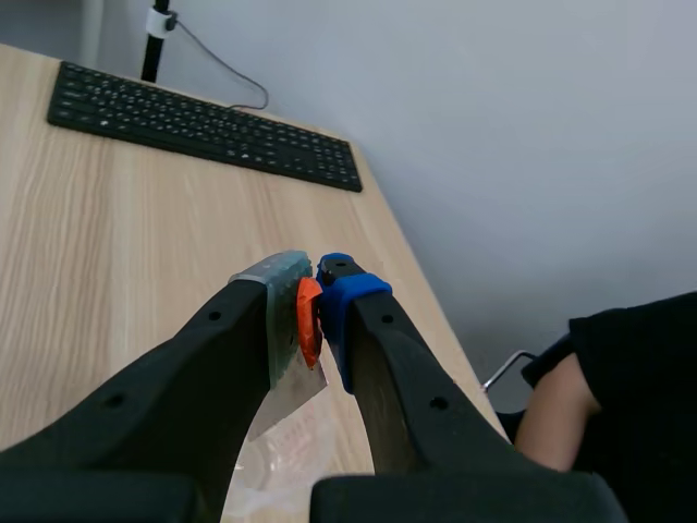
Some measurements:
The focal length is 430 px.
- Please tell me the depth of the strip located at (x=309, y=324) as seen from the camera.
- The strip located at (x=309, y=324) lies at roughly 113 mm from the camera.
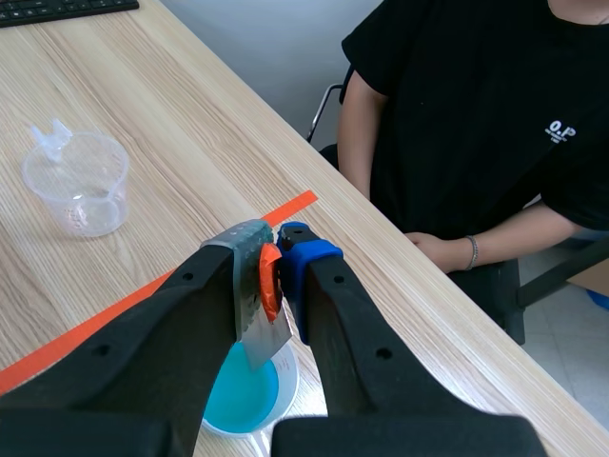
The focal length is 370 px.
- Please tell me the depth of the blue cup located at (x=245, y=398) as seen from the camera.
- The blue cup located at (x=245, y=398) lies at roughly 359 mm from the camera.
